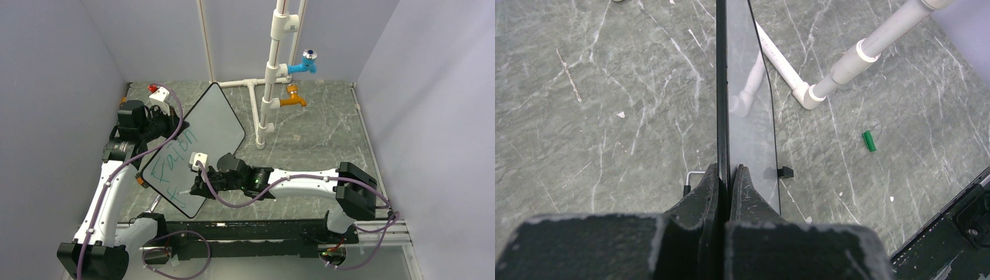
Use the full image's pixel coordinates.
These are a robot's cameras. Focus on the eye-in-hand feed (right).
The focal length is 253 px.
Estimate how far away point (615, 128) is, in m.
0.399
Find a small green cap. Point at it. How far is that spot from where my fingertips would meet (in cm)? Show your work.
Where the fingertips would meet: pixel (731, 171), depth ≈ 14.9 cm
Small green cap: pixel (868, 141), depth ≈ 48.7 cm
Forward = object depth - fingertip depth = 48.7 - 14.9 = 33.8 cm
Right of the fingertips ≈ 25.1 cm
Down from the fingertips ≈ -1.8 cm
Straight-line distance = √(forward² + right² + down²) = √(33.8² + 25.1² + (-1.8)²) = 42.1 cm
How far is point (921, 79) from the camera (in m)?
0.575
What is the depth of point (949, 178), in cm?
51.0
